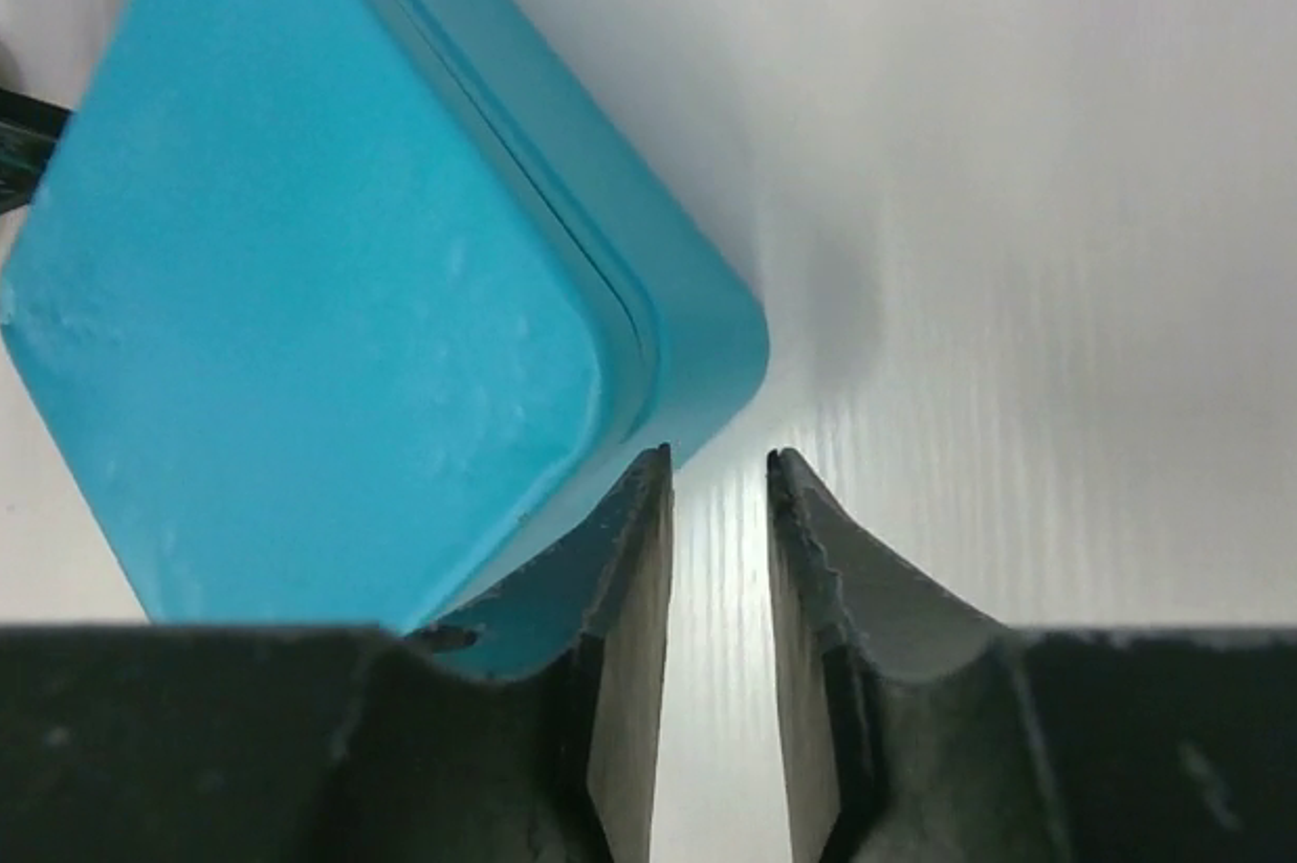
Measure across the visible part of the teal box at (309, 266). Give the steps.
True size ~ 19.1 cm
Edge pixels: (68, 464), (561, 61)
Apparent size = sqrt((561 - 68)**2 + (464 - 61)**2) = 637 px
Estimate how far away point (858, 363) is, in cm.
22.6
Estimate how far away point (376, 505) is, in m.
0.21
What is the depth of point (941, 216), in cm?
21.5
